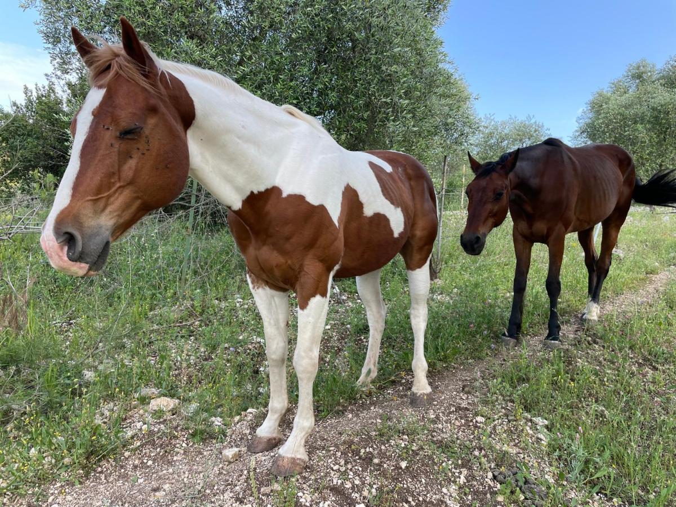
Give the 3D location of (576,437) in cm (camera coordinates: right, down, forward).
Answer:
(154, 119, 227)

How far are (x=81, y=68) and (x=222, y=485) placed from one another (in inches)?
293

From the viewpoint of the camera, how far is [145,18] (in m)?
5.05

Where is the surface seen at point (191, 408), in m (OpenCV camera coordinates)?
(-1.08, 1.14, 2.60)

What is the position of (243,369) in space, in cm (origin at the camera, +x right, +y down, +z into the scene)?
(-87, 107, 324)

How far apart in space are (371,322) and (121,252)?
386 centimetres

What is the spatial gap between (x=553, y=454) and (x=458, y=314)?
2255mm

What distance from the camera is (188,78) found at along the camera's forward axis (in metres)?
1.69

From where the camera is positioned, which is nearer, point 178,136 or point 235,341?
point 178,136

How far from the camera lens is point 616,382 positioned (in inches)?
118

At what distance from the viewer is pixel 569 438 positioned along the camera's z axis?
2348 mm

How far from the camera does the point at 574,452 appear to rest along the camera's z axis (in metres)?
2.22

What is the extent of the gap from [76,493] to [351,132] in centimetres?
551

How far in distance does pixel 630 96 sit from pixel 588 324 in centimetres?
2136

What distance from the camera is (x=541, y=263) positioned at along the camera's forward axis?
23.2ft

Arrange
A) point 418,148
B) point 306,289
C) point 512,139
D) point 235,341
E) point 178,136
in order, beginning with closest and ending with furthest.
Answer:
point 178,136
point 306,289
point 235,341
point 418,148
point 512,139

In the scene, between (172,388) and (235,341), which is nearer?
(172,388)

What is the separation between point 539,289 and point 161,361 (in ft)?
17.2

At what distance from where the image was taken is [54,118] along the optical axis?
7.29m

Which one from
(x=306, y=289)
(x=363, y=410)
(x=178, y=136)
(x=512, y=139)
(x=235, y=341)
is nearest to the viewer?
(x=178, y=136)

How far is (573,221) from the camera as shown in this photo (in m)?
4.13

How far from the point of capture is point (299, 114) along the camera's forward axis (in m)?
2.21

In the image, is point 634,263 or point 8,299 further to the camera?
point 634,263
